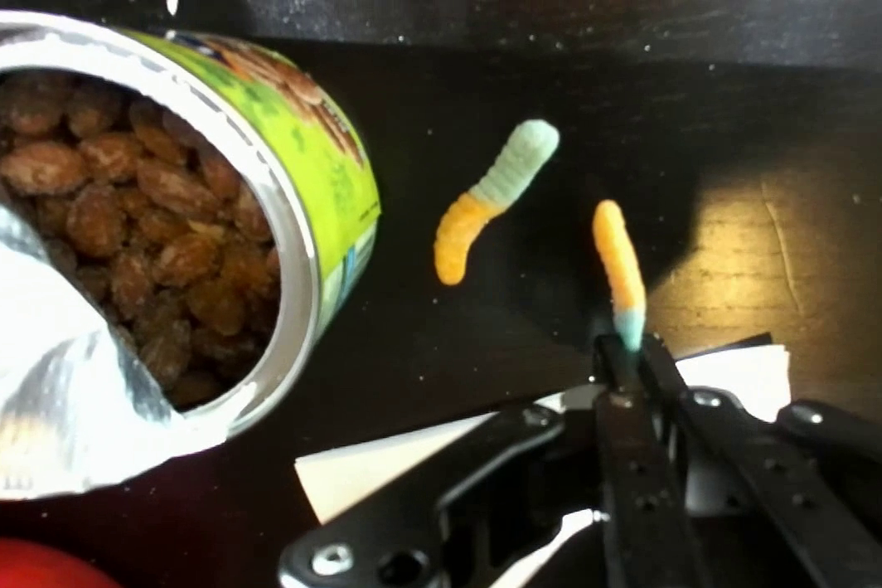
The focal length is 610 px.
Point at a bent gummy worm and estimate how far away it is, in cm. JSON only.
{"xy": [531, 143], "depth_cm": 16.0}
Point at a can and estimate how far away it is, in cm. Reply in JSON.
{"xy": [233, 88], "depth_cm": 11.1}
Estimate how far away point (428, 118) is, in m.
0.164
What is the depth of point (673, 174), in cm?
17.1
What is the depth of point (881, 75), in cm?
16.3
